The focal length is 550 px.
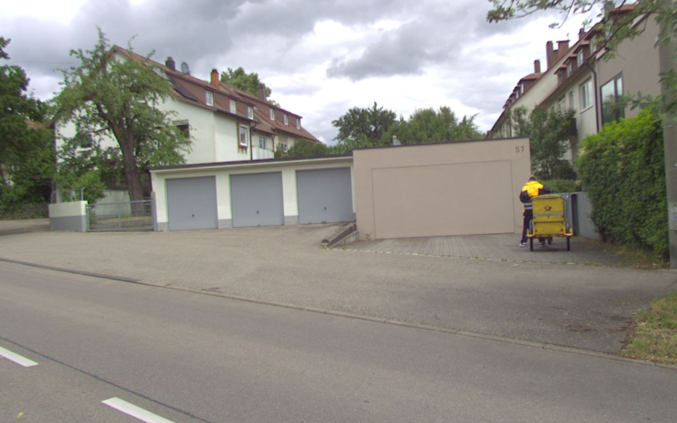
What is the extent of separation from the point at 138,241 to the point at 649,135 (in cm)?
1625

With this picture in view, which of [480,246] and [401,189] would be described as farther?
[401,189]

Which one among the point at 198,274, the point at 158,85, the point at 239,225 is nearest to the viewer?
the point at 198,274

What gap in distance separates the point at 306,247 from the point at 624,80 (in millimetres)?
14514

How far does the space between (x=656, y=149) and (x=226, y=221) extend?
54.0 ft

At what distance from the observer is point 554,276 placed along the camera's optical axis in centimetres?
883

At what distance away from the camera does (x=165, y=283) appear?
10601 millimetres

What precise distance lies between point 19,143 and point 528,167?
68.4 ft

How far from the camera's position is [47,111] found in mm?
24760

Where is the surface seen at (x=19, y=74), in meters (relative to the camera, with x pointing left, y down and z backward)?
(14.23, -5.97, -24.98)

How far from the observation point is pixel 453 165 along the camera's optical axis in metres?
18.5

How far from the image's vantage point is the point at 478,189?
18.3 metres

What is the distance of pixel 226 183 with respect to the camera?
72.4 ft

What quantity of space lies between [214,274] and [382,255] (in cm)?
369

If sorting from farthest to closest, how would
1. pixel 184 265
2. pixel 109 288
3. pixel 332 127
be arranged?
pixel 332 127 > pixel 184 265 > pixel 109 288

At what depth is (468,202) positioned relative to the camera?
18.4m

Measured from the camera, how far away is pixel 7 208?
4313 centimetres

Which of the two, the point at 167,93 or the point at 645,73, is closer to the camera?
the point at 645,73

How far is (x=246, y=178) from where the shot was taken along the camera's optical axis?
868 inches

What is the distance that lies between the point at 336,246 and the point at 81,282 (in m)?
6.22

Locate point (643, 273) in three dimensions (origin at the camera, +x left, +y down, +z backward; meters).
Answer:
(-4.80, 0.95, -8.40)

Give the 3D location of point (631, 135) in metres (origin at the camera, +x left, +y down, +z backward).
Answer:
(-5.74, -1.44, -10.39)
